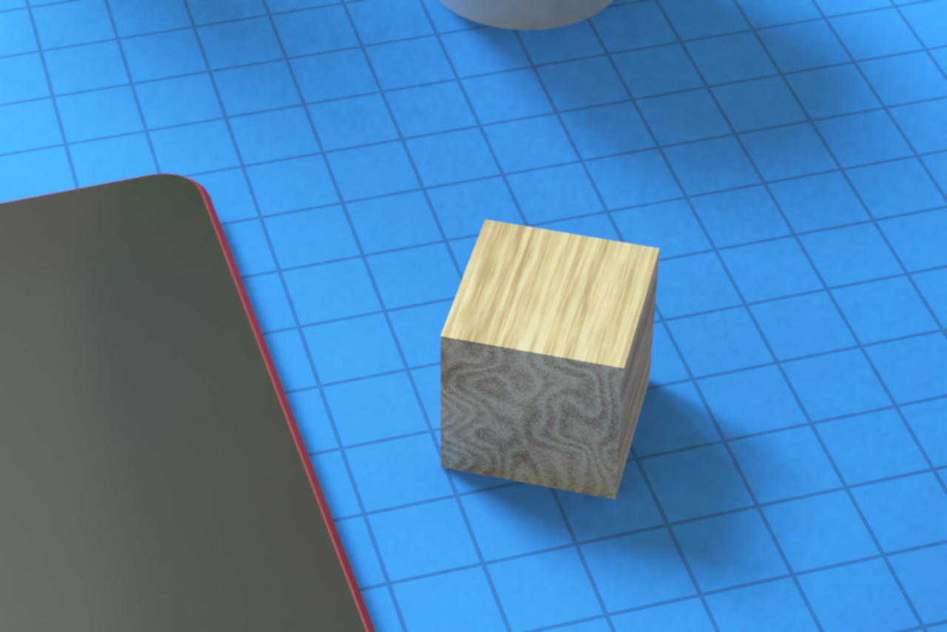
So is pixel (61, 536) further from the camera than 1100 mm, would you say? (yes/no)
No.
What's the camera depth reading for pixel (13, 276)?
Approximately 515 mm.
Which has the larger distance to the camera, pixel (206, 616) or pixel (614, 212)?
Pixel (614, 212).
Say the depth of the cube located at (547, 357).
Approximately 460 mm.
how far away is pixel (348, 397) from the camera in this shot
Approximately 501 mm.
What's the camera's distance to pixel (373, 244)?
Approximately 536 mm.
